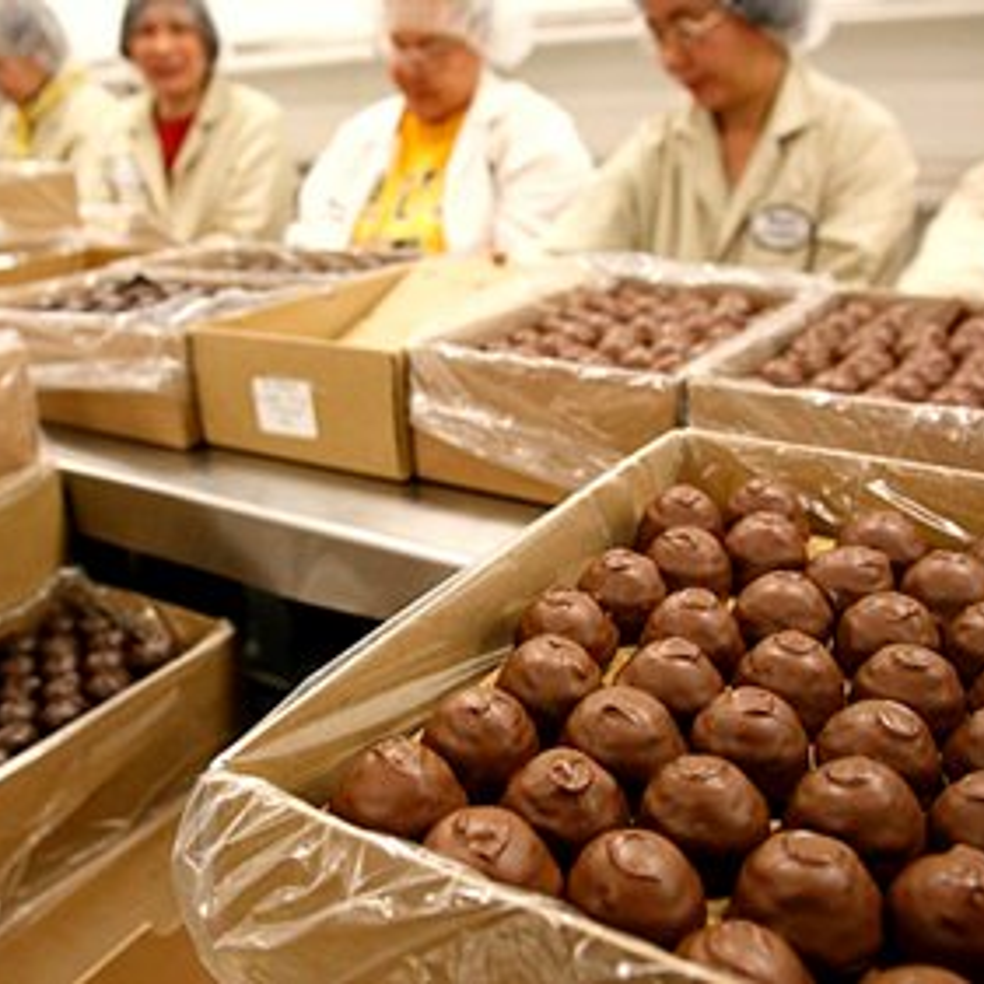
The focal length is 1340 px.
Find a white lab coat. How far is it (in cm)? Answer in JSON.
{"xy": [477, 176], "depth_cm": 224.2}
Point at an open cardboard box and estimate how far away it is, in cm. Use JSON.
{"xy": [919, 421], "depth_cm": 93.1}
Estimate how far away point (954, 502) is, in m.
0.849
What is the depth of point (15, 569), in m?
1.297
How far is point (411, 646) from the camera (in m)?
0.751
